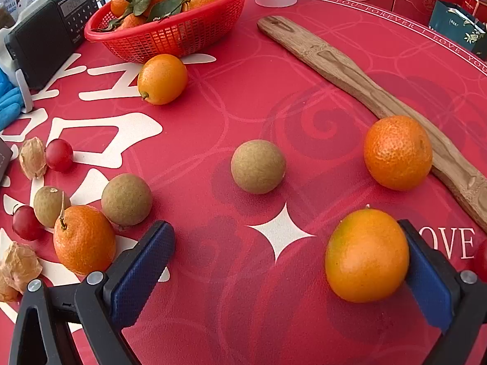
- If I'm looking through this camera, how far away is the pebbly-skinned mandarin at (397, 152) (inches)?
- That's 4.0 in.
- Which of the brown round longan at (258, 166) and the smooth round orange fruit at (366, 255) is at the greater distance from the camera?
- The more distant is the brown round longan.
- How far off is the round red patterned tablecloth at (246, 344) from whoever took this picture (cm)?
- Maybe 8.2 cm.
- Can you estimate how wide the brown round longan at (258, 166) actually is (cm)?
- Around 2.5 cm across.
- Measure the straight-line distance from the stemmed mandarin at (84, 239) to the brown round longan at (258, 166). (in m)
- roughly 0.087 m
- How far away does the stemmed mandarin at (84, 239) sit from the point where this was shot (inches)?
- About 3.2 in.
